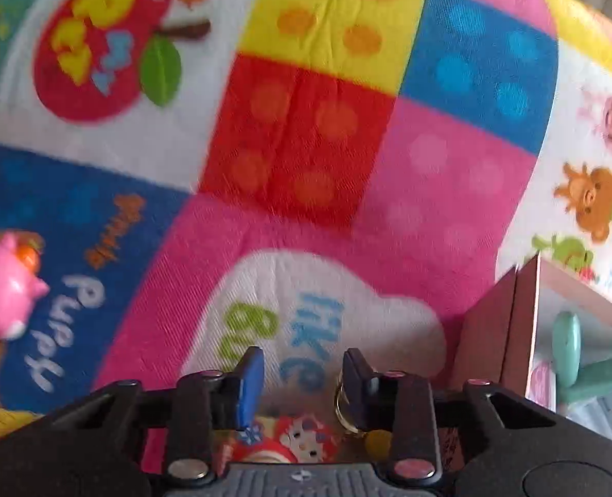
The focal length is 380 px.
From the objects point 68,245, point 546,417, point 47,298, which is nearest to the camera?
point 546,417

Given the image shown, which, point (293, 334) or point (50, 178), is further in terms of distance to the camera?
point (50, 178)

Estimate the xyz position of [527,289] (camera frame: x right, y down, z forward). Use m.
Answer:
(0.095, 0.017, 0.145)

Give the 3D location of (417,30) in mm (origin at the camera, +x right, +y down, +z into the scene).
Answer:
(68, -133, 199)

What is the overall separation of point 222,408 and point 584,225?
0.857 ft

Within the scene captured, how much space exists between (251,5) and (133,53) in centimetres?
8.2

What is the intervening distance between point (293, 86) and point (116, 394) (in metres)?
0.188

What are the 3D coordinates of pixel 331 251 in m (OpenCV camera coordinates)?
(0.015, 0.002, 0.217)

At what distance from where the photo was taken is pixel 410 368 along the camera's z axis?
0.601 ft

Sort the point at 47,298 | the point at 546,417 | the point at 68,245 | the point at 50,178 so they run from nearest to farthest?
the point at 546,417 → the point at 47,298 → the point at 68,245 → the point at 50,178

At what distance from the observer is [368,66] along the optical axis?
0.205 m

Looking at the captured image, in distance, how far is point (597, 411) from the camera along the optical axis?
15.8 cm

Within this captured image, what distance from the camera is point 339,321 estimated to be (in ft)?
0.630

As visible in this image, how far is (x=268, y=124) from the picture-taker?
0.217m

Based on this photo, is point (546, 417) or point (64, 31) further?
point (64, 31)

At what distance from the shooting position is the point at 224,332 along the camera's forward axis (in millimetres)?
178

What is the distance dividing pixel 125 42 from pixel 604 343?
1.135ft

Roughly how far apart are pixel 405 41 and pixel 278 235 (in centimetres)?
14.0

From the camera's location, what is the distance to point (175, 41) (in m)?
0.207

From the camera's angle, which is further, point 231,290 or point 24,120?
point 24,120

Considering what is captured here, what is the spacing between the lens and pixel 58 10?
0.674 ft

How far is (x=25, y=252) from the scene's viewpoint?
0.154 m

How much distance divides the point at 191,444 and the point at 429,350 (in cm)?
15.7
